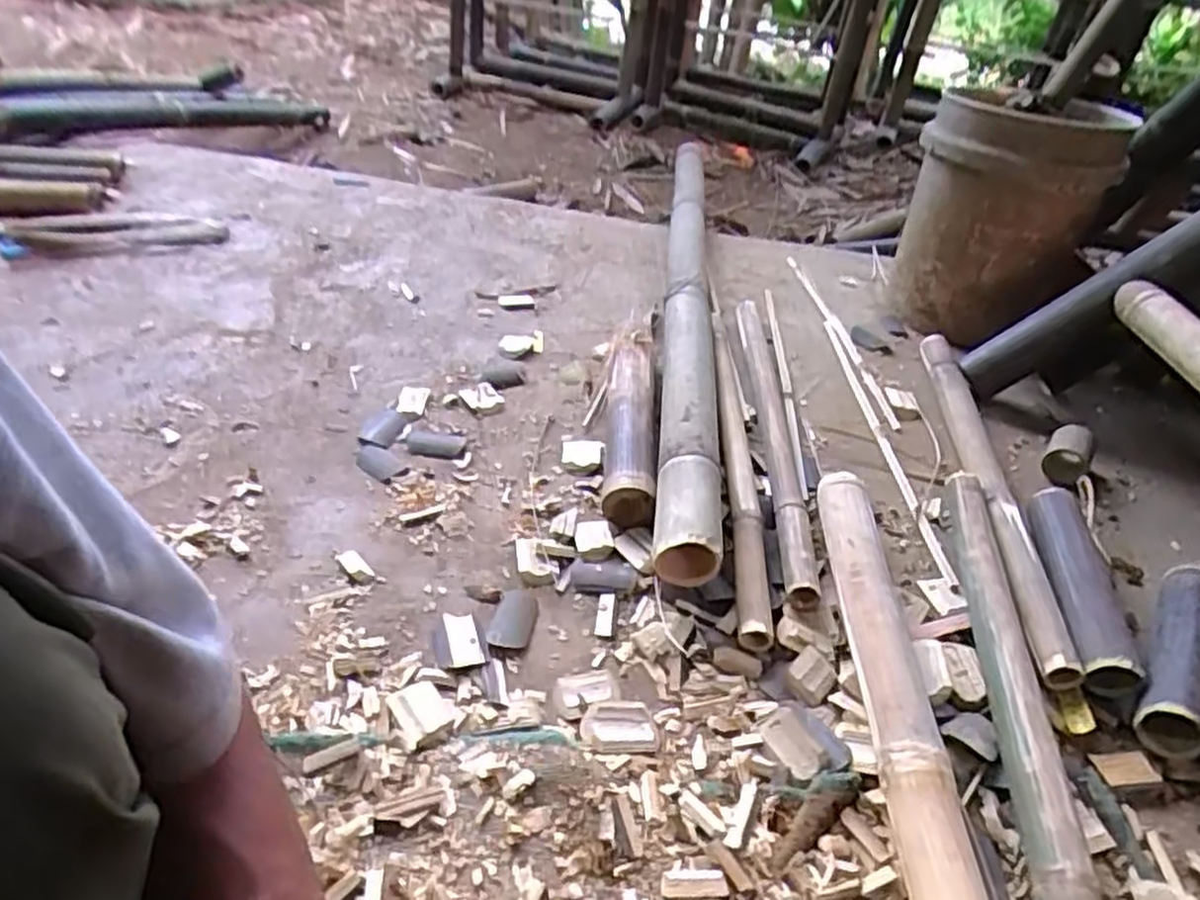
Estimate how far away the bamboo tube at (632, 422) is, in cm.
98.8
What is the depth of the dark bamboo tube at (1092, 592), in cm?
82.0
